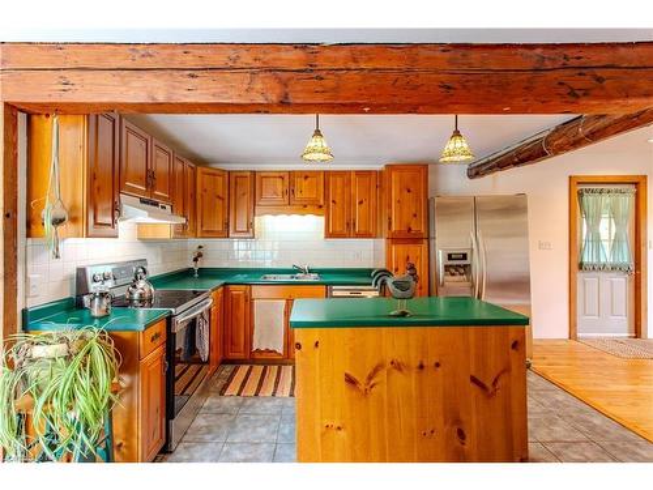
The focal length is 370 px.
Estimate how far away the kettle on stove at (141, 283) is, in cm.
266.0
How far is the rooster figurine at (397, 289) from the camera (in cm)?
201.0
